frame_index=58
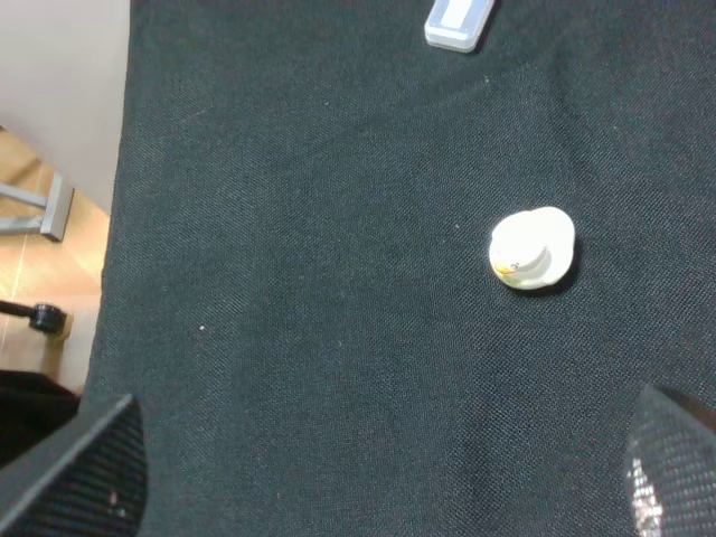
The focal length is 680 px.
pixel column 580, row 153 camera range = 0.419 m.
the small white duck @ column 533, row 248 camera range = 0.362 m.
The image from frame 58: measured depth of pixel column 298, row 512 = 0.366 m.
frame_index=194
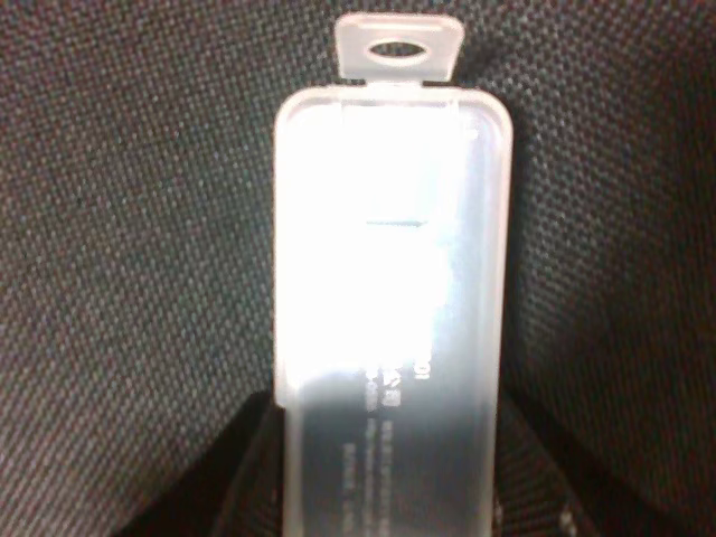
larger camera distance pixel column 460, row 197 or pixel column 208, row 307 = Pixel column 208, row 307.
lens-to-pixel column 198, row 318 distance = 0.130 m.
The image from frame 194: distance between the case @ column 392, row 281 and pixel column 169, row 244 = 0.048 m.
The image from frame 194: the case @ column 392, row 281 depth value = 0.104 m.
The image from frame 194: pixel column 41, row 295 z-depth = 0.131 m.
